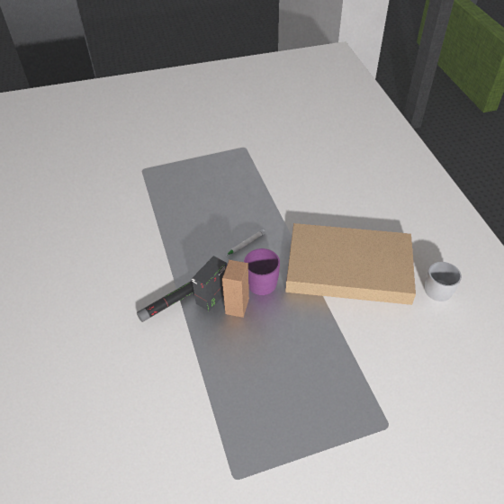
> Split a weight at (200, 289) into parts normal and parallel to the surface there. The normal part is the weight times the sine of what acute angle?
approx. 0 degrees
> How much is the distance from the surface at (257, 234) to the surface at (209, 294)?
approx. 17.4 centimetres
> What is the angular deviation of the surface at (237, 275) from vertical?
approx. 89 degrees
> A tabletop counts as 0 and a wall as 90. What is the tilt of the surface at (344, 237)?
approx. 0 degrees
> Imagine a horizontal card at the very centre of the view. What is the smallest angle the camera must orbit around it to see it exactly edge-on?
approx. 49 degrees
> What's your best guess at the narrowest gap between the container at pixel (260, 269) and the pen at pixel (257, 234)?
approx. 5.4 centimetres
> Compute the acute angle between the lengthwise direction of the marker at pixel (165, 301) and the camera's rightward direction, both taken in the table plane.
approx. 37 degrees
